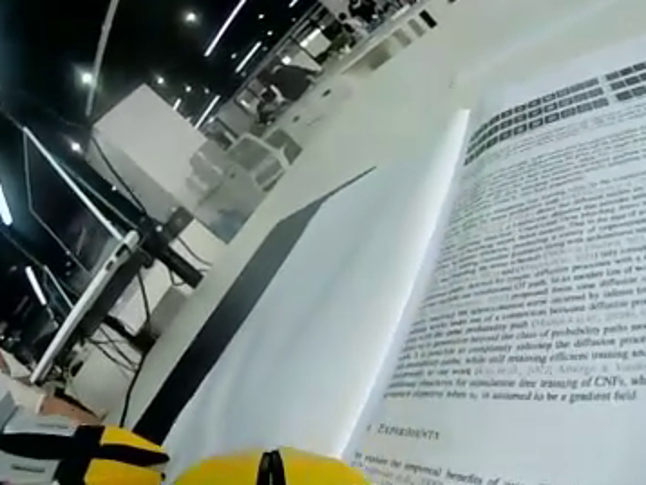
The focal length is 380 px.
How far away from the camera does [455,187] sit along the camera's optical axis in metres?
0.190

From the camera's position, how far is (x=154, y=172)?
4.077 metres

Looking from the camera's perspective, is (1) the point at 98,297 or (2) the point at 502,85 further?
(1) the point at 98,297

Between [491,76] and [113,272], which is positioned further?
[113,272]

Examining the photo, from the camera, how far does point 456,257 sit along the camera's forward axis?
0.147 m

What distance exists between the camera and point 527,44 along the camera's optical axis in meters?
0.287

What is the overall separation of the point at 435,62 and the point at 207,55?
509.2 centimetres

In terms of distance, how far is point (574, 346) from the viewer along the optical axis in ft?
0.265

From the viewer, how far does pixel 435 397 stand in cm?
10.4

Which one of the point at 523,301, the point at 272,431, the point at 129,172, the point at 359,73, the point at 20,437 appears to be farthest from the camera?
the point at 129,172

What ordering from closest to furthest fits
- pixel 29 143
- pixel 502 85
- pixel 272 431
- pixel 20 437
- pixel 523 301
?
pixel 523 301, pixel 272 431, pixel 20 437, pixel 502 85, pixel 29 143

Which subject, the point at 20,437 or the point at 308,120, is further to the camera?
the point at 308,120

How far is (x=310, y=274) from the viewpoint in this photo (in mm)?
268

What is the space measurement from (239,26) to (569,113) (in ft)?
18.452

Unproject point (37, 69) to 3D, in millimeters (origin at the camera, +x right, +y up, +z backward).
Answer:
(-2618, 1796, -2645)

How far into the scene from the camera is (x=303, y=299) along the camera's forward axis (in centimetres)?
24.1

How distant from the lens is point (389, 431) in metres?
0.106

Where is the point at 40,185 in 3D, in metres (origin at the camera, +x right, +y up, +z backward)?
(-0.482, 0.116, -0.529)

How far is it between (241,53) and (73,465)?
18.153 feet

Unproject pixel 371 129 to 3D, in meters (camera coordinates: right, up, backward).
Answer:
(0.066, 0.148, -0.484)

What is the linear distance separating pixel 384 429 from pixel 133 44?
4.853 metres

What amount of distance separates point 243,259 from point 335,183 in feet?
0.521

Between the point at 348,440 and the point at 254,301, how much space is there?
22.0 cm
